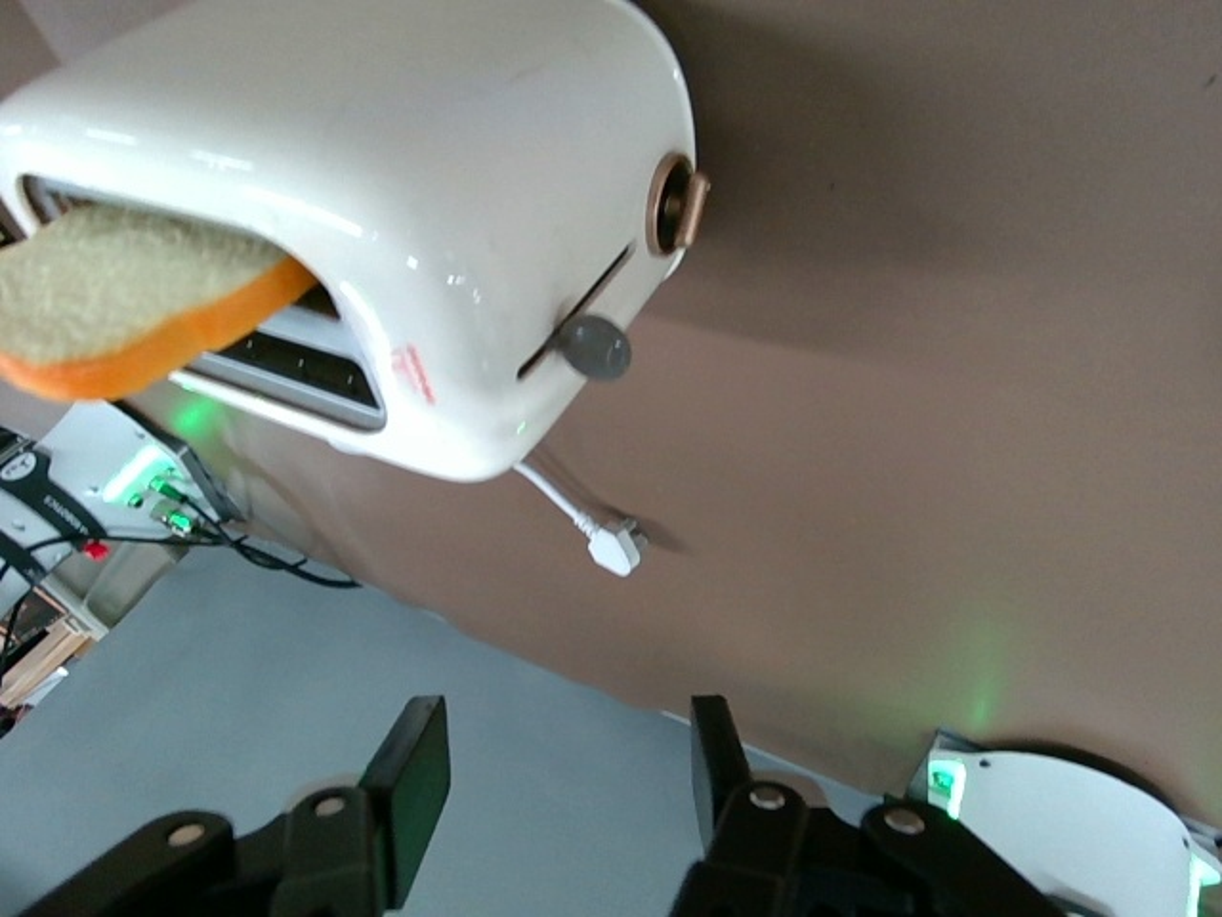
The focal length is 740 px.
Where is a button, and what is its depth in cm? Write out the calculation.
Location: (594, 344)
Opposite edges: (563, 323), (626, 370)
Span in pixels = √((626 - 563)² + (370 - 323)²) = 79 px
Actual span ≈ 2.5 cm
Depth = focal length · actual span / span in pixels = 740 · 2.5 / 79 = 23.4 cm
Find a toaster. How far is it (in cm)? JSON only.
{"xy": [384, 191], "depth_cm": 19.8}
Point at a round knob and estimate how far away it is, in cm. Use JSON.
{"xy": [673, 201], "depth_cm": 28.7}
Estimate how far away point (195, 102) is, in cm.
22.1
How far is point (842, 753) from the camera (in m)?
0.674
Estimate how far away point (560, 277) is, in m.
0.233
